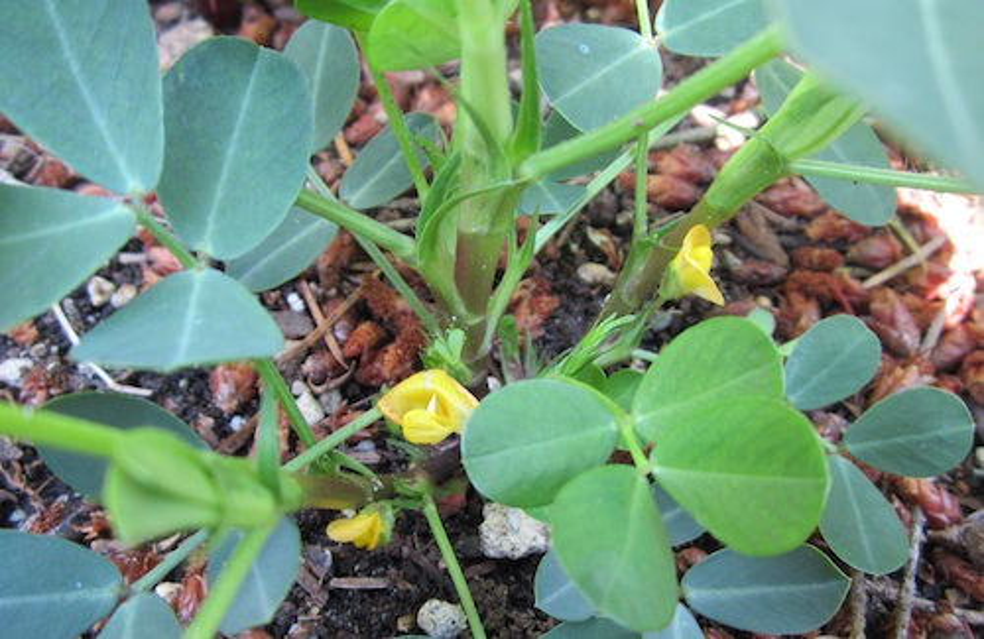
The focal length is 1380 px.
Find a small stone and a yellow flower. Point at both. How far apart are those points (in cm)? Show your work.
Small stone: at (512, 533), depth ≈ 23.6 cm
Yellow flower: at (428, 406), depth ≈ 20.9 cm
Gap in the image plane ≈ 2.7 cm
Depth gap = 23.6 − 20.9 = 2.7 cm
Distance = √(gap in the image plane² + depth gap²) = √(2.7² + 2.7²) = 3.8 cm
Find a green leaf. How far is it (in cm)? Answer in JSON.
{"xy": [233, 144], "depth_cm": 19.7}
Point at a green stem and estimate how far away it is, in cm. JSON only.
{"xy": [656, 109], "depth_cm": 17.3}
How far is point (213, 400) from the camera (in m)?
0.258
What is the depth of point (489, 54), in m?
0.177
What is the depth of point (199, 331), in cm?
17.1
